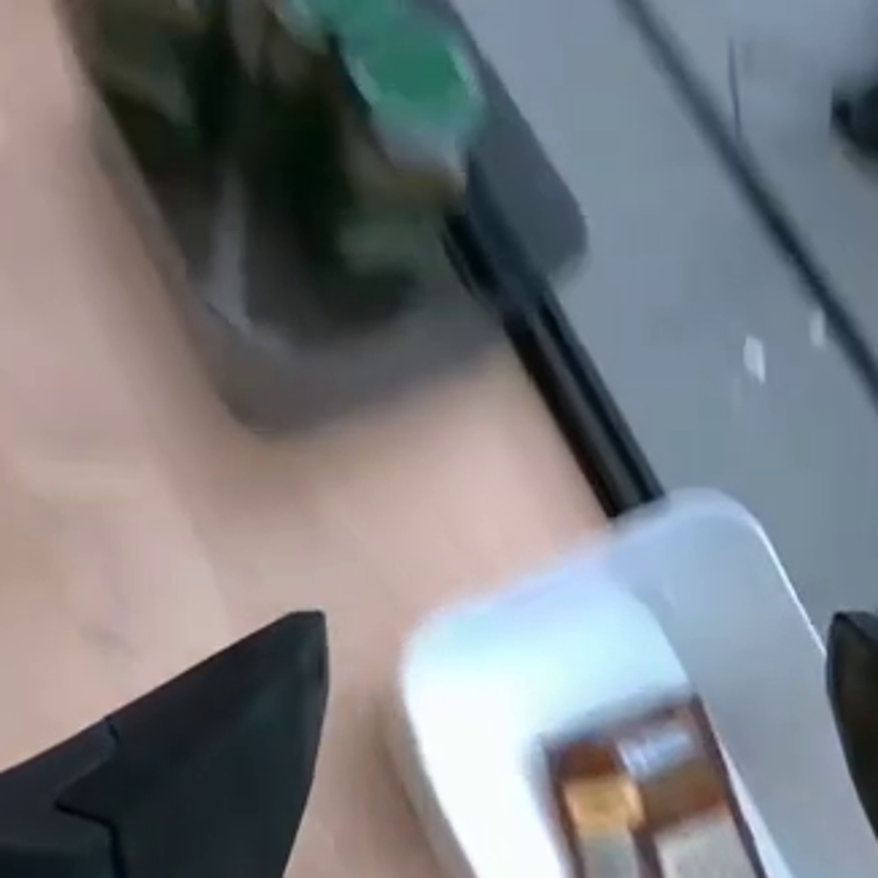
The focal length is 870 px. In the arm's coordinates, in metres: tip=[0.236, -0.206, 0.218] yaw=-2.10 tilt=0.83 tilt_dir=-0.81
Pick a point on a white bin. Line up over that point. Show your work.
White bin: pixel (663, 610)
Spot straight below the gripper: (340, 799)
Error right in the picture: about 0.125 m
Error up in the picture: about 0.075 m
Picture right, in the arm's axes = (cos(yaw), sin(yaw)) = (cos(-2.10), sin(-2.10)) = (-0.505, -0.863)
Picture up, in the arm's axes = (-sin(yaw), cos(yaw)) = (0.863, -0.505)
Move = error right * picture right + error up * picture up = 0.125 * (-0.505, -0.863) + 0.075 * (0.863, -0.505) = (0.002, -0.146) m
Goal = tip + move = (0.236, -0.206) + (0.002, -0.146) = (0.238, -0.352) m
Distance to move = sqrt(0.002^2 + (-0.146)^2) = 0.146 m
Lined up before moving (within 0.02 m)? 0.146 >= 0.02, so no
